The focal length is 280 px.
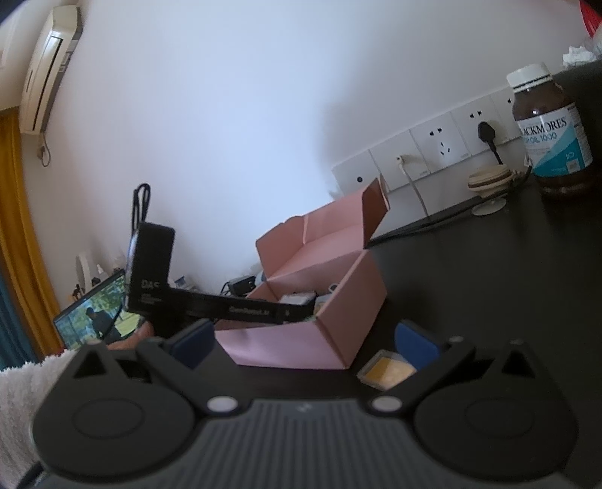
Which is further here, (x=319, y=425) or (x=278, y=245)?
(x=278, y=245)

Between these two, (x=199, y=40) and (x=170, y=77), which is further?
(x=170, y=77)

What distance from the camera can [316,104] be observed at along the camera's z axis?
48.4 centimetres

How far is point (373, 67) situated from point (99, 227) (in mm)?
1191

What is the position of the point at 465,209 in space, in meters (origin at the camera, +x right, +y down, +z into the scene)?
(0.254, -0.073, 0.382)

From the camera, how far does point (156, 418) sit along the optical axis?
45 mm

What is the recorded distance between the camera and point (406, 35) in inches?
14.05

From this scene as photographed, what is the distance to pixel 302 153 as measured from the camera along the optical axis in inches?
21.14

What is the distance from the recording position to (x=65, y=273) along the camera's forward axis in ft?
3.457

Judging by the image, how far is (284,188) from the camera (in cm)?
58.5

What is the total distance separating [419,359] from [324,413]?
6.3 centimetres

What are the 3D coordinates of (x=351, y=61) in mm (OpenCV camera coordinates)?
(89, -362, 421)

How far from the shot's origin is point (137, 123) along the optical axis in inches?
26.93

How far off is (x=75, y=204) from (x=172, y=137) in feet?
2.855

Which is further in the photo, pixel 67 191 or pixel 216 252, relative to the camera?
pixel 67 191

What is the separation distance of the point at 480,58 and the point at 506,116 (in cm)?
11.4

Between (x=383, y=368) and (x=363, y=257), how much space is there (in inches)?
4.57

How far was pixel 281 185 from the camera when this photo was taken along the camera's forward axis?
1.918 feet

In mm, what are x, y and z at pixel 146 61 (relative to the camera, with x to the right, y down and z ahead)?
(-474, -589, 587)

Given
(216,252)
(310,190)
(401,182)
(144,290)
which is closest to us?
(144,290)

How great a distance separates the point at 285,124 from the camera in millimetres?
526

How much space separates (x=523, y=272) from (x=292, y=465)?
24.6cm

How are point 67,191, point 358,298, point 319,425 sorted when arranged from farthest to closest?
point 67,191 > point 358,298 > point 319,425
